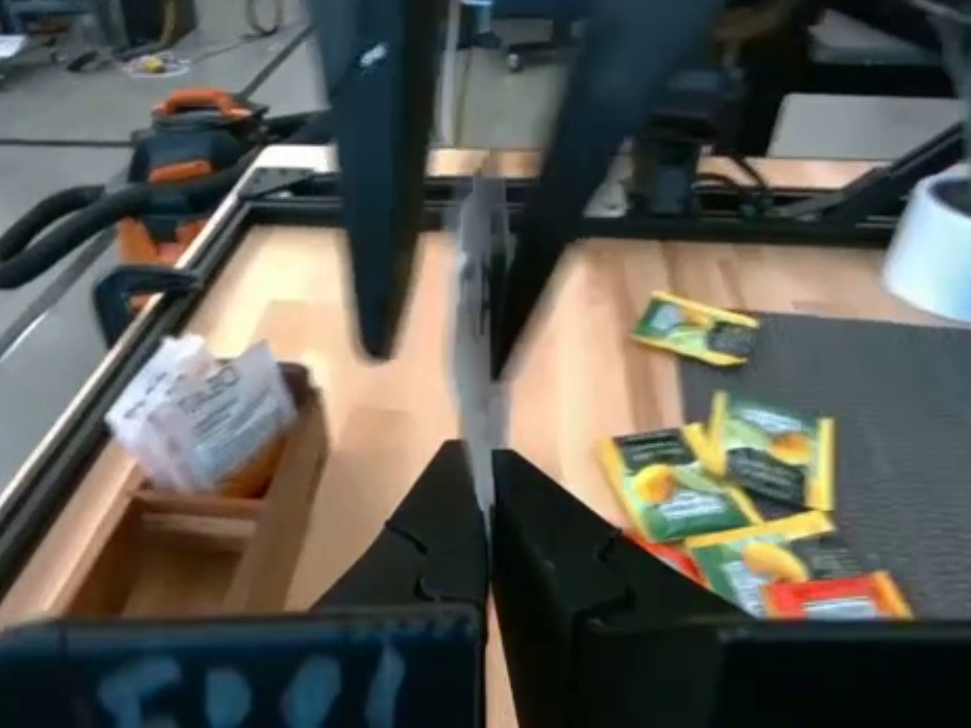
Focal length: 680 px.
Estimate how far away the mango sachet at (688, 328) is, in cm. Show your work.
Real span ≈ 7.5 cm
Endpoints: (643, 315), (752, 346)
Span in the image = √((752 − 643)² + (346 − 315)²) = 113 px
Depth = focal length × real span ÷ span in the image = 680 × 7.5 ÷ 113 = 45.1 cm
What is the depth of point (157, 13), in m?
3.75
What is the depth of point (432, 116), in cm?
10.8
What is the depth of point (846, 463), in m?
0.38
